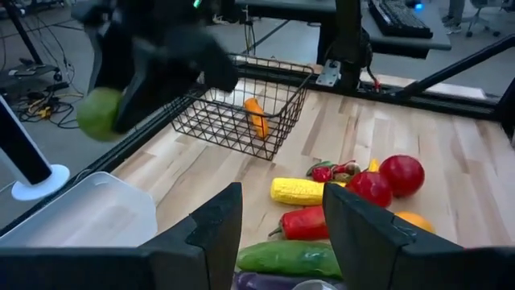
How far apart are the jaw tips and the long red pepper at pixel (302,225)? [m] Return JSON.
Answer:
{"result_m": 0.275}
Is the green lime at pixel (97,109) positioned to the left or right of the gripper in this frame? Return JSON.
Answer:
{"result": "left"}
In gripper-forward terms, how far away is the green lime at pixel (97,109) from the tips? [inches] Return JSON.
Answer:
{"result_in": 4.7}
